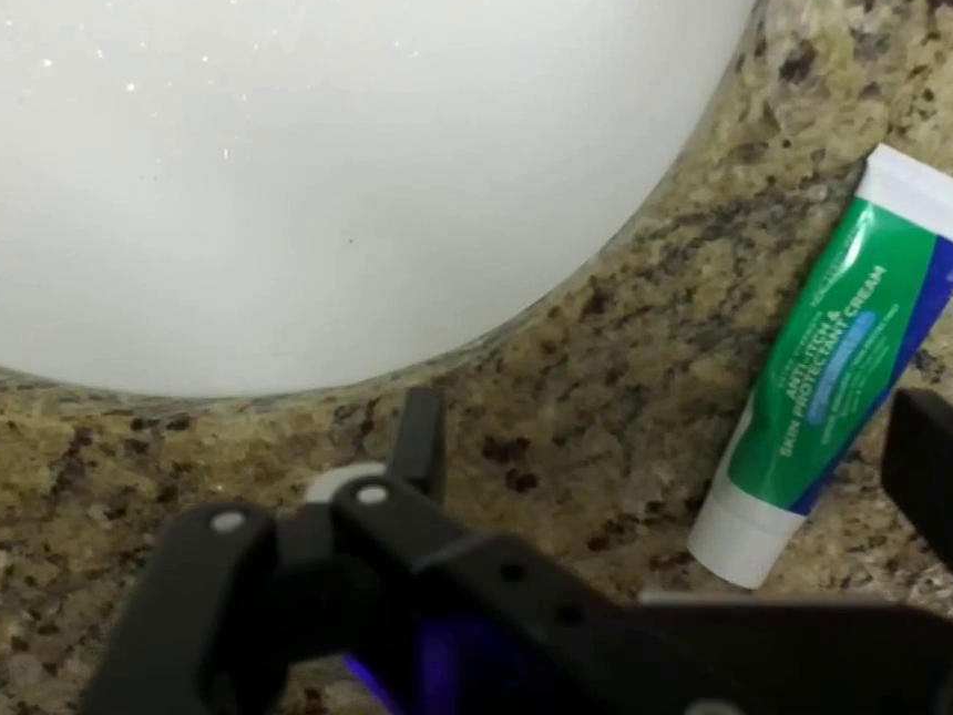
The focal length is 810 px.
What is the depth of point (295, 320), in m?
0.224
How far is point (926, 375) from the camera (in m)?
0.220
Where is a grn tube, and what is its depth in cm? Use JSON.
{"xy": [914, 231], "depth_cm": 19.5}
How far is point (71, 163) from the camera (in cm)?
21.1
